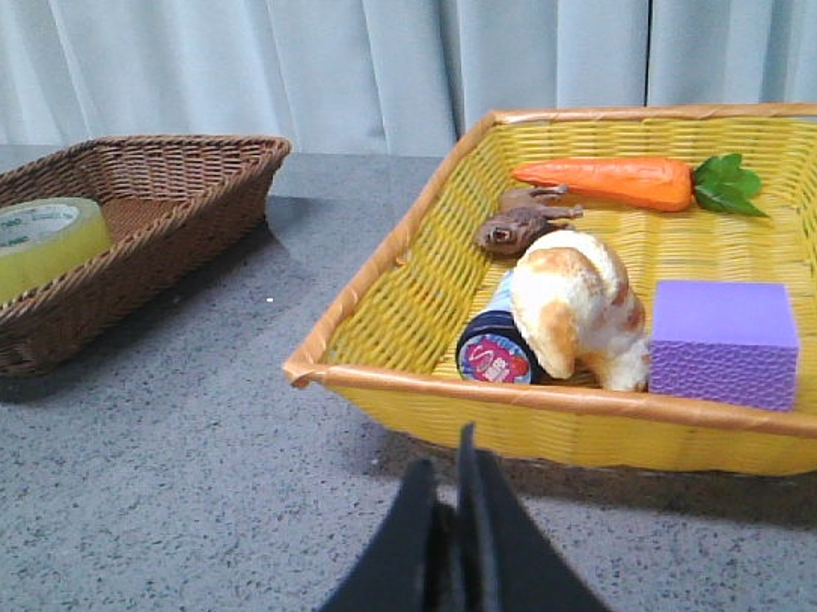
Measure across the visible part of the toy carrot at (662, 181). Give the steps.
Physical size ~ 19.1 cm
Opposite edges: (513, 175), (760, 185)
Size in pixels = sqrt((760 - 513)**2 + (185 - 175)**2) = 247 px
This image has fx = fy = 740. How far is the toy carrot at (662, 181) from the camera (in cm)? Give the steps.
Distance from the camera = focal length * physical size / size in pixels = 740 * 19.1 / 247 = 57.2 cm
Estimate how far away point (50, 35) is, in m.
0.922
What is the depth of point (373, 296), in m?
0.420
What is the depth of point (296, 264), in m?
0.594
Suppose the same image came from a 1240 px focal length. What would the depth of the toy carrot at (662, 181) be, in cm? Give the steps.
Distance from the camera = focal length * physical size / size in pixels = 1240 * 19.1 / 247 = 95.9 cm
